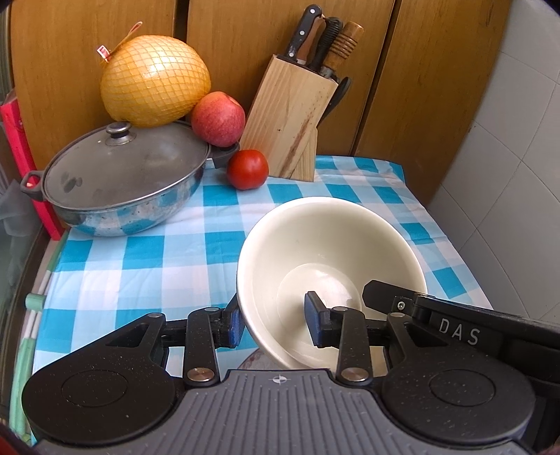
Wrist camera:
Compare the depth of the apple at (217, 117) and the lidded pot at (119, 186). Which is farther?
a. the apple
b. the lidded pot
a. the apple
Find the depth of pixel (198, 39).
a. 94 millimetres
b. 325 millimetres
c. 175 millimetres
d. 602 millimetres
b. 325 millimetres
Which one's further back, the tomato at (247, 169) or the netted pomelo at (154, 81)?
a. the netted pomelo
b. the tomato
b. the tomato
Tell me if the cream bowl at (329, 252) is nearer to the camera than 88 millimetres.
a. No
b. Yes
a. No
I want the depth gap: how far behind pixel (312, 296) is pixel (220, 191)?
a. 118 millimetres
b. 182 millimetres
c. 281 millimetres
c. 281 millimetres
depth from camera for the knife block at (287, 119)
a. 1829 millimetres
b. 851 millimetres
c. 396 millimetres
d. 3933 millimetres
c. 396 millimetres
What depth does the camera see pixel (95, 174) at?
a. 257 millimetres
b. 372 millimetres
a. 257 millimetres
